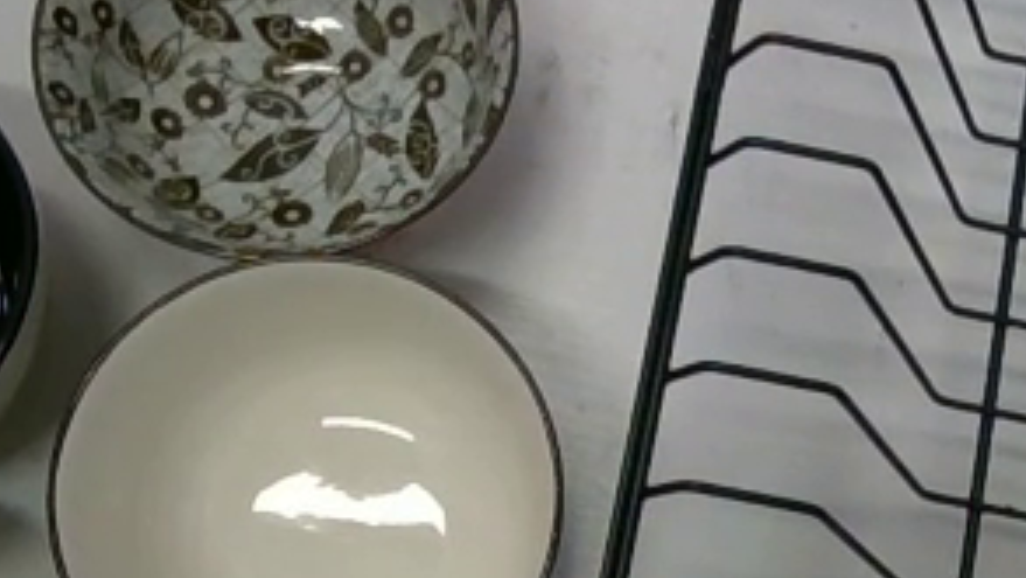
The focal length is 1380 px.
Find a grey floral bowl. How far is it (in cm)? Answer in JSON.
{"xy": [274, 15], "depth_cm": 38.4}
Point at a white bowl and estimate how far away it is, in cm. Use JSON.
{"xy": [302, 457], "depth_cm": 35.4}
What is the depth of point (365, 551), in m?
0.36
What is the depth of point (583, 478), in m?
0.38
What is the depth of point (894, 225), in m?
0.41
